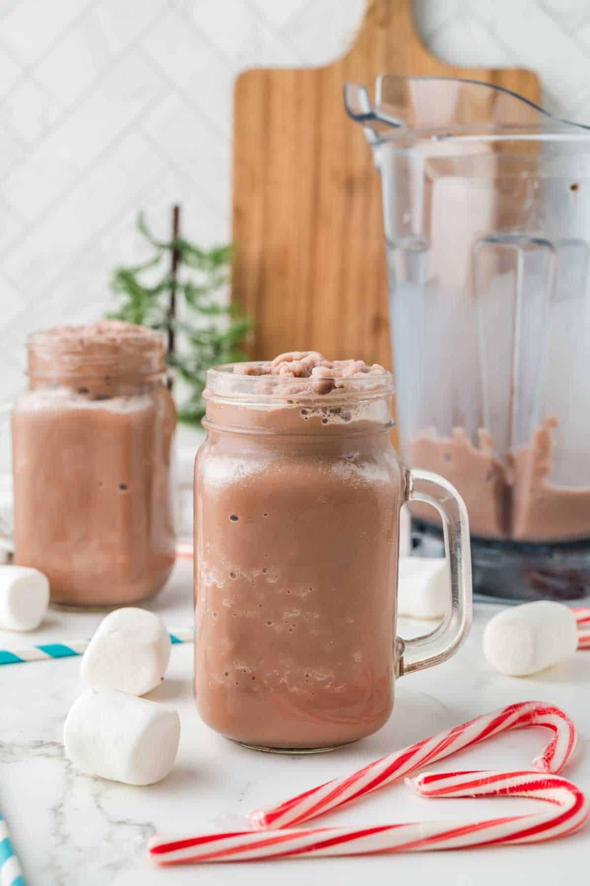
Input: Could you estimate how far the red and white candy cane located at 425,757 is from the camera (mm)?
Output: 458 mm
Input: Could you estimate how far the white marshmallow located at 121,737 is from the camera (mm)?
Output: 442 mm
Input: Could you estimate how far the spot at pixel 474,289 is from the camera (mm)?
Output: 620 mm
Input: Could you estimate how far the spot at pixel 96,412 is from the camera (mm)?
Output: 579 mm
